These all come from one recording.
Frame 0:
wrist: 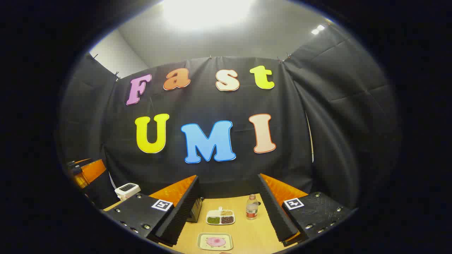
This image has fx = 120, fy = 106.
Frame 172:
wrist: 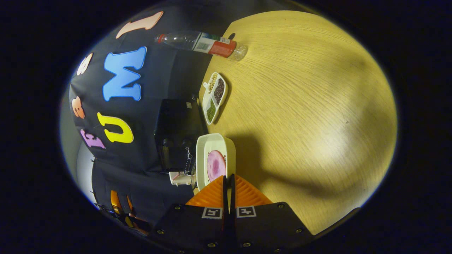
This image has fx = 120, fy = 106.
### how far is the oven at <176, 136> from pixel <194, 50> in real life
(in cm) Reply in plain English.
A straight line from pixel <194, 50> to the oven at <176, 136> would be 28.7 cm long.

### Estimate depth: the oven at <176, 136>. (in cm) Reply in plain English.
Relative to the camera, the oven at <176, 136> sits at a depth of 34.1 cm.

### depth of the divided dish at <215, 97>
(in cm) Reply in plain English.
The divided dish at <215, 97> lies at roughly 31.6 cm from the camera.

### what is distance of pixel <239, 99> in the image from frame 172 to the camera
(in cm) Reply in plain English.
Pixel <239, 99> in the image from frame 172 appears at a camera distance of 23.4 cm.

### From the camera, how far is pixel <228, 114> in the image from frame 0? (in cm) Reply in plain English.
From the lens, pixel <228, 114> in the image from frame 0 is about 76.7 cm away.

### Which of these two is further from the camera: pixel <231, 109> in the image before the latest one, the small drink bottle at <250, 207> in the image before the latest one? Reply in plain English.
From the camera's viewpoint, the farther of pixel <231, 109> in the image before the latest one and the small drink bottle at <250, 207> in the image before the latest one is pixel <231, 109> in the image before the latest one.

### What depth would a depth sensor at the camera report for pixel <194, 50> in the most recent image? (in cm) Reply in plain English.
The depth of pixel <194, 50> in the most recent image is 17.4 cm.

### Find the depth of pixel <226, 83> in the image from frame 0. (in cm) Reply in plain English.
The camera sees pixel <226, 83> in the image from frame 0 at a depth of 81.1 cm.

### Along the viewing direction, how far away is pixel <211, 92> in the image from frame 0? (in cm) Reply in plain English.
From the lens, pixel <211, 92> in the image from frame 0 is about 78.8 cm away.

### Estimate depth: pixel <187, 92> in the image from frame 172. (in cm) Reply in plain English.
Seen from the camera, pixel <187, 92> in the image from frame 172 lies at a depth of 55.0 cm.

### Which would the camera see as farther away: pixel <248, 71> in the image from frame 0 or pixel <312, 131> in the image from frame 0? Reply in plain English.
Comparing pixel <312, 131> in the image from frame 0 and pixel <248, 71> in the image from frame 0, the more distant object is pixel <248, 71> in the image from frame 0.

